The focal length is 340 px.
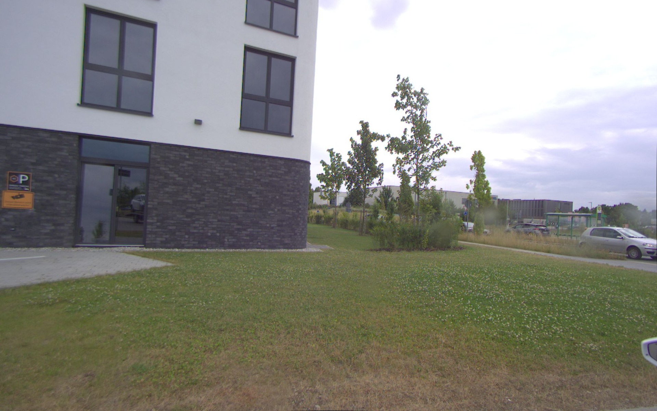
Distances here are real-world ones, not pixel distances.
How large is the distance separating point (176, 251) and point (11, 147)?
457 centimetres

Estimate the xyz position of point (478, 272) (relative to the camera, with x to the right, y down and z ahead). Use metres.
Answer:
(3.21, 1.36, 7.34)

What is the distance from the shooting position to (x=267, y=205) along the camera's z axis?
10825mm

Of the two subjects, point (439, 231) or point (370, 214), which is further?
point (370, 214)

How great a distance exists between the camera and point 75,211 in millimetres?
8987

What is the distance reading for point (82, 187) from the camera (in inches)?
362

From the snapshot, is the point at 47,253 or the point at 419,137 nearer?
the point at 47,253

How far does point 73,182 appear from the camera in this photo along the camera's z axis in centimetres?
884

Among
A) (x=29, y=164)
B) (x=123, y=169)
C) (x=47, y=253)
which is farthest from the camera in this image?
(x=123, y=169)

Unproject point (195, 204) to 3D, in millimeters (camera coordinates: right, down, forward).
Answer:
(-4020, -86, 9960)

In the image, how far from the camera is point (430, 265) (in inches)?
316

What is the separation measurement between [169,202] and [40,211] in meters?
2.95

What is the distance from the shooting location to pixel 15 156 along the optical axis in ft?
27.1

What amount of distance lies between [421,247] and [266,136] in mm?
6397

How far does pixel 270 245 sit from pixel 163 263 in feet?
13.1

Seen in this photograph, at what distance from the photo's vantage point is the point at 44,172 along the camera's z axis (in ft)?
27.9

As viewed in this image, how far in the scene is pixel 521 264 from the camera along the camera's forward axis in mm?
8721

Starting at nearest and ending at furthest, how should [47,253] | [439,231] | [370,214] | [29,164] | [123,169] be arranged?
[47,253] → [29,164] → [123,169] → [439,231] → [370,214]

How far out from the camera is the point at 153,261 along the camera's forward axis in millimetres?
7417

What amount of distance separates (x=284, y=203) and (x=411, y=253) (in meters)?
4.32

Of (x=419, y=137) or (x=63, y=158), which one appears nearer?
(x=63, y=158)

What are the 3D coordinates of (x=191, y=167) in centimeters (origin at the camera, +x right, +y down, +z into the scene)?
(-410, -115, 987)

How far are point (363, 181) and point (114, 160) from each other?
13.4 meters
